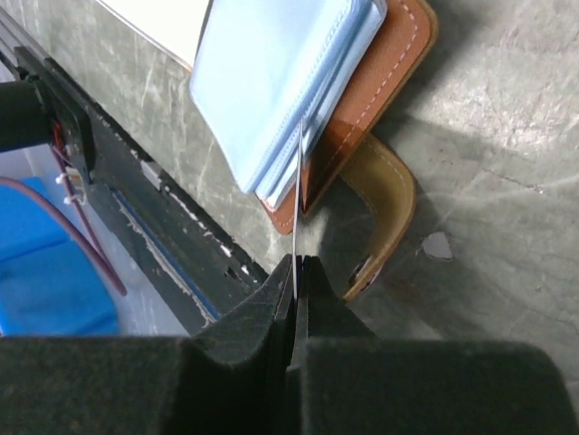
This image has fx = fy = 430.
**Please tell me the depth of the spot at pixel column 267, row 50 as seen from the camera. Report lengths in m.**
Looks like 0.133 meters.

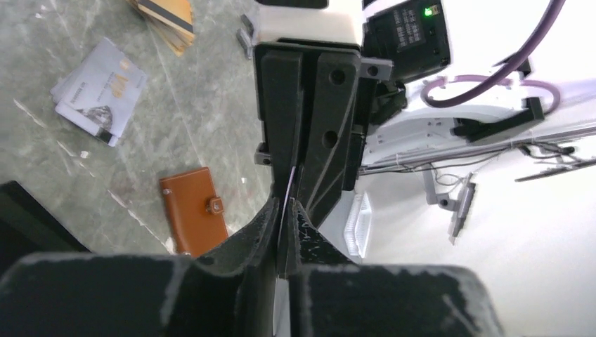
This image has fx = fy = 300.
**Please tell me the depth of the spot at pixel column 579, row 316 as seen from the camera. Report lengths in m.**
Looks like 1.793 meters.

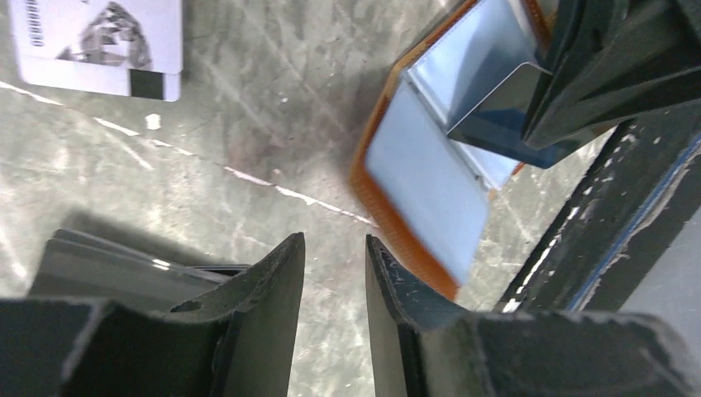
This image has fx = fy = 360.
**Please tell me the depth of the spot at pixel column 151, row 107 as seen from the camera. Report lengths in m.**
Looks like 0.160 meters.

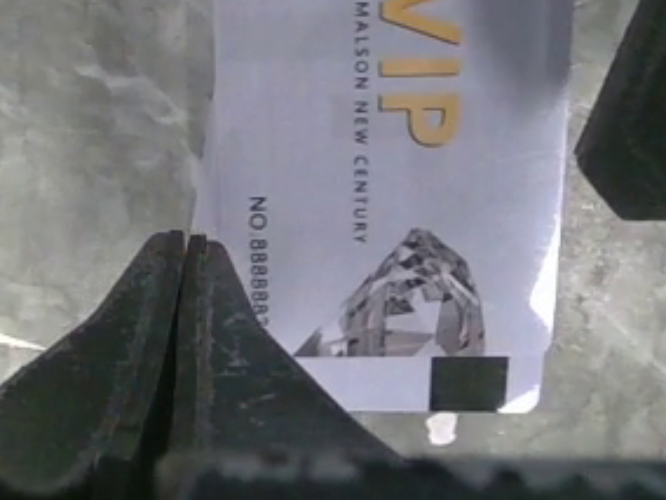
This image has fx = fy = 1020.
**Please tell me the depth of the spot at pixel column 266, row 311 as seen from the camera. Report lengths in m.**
Looks like 0.168 meters.

